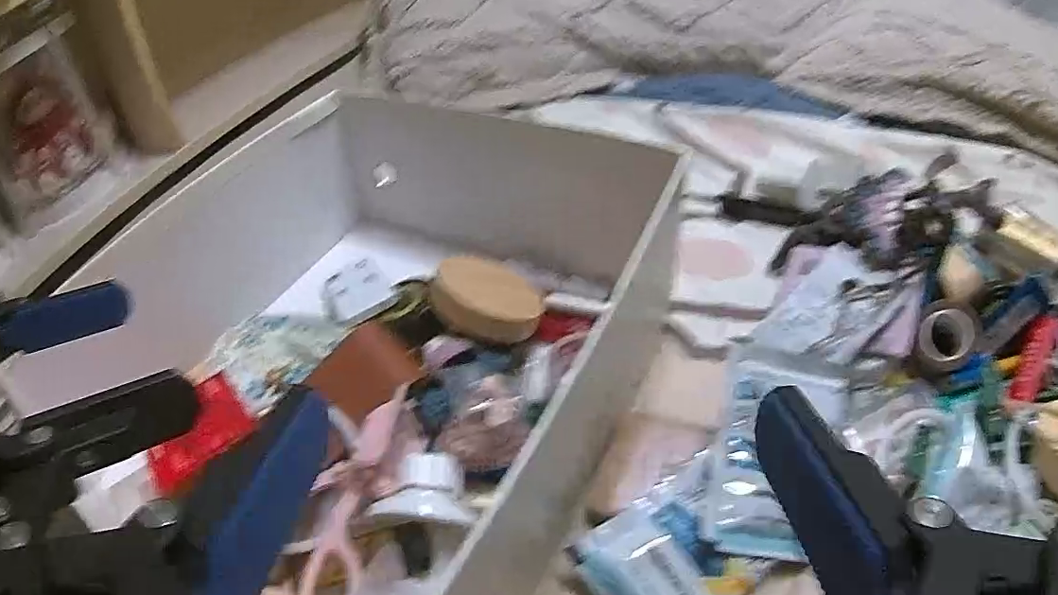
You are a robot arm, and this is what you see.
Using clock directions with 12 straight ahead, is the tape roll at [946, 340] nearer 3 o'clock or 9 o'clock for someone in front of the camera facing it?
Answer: 9 o'clock
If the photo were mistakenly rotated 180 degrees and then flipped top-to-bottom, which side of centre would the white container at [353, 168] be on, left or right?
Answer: Right
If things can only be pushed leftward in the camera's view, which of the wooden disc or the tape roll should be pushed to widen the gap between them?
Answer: The wooden disc
